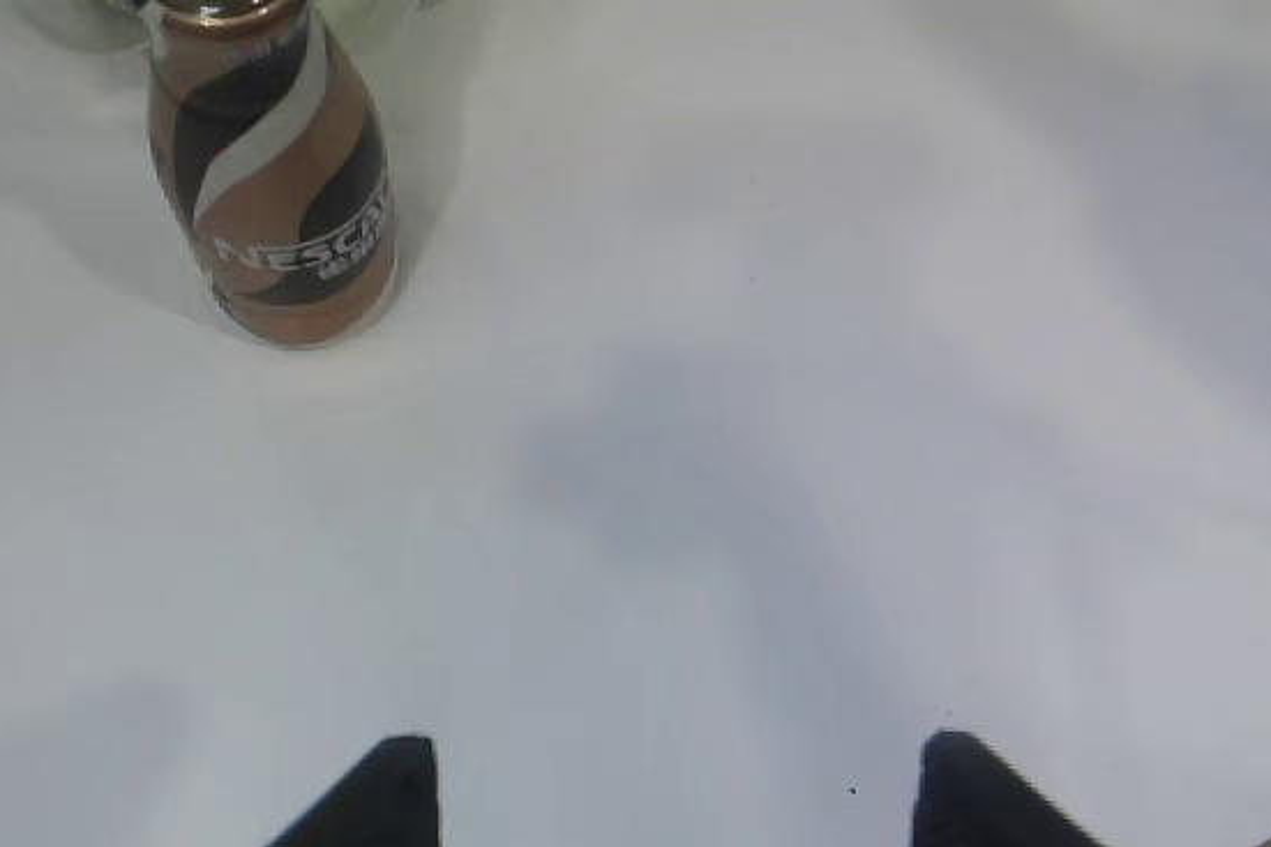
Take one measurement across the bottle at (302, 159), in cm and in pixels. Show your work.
Actual span ≈ 5.4 cm
Edges: (162, 184), (382, 146)
Span in pixels = √((382 − 162)² + (184 − 146)²) = 223 px
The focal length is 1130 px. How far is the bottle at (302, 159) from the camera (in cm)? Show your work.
Depth = focal length × actual span ÷ span in pixels = 1130 × 5.4 ÷ 223 = 27.4 cm
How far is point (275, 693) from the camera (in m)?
0.33
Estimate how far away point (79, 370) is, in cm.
34.1
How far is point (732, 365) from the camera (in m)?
0.38
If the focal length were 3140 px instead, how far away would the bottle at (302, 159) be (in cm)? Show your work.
Depth = focal length × actual span ÷ span in pixels = 3140 × 5.4 ÷ 223 = 76.0 cm
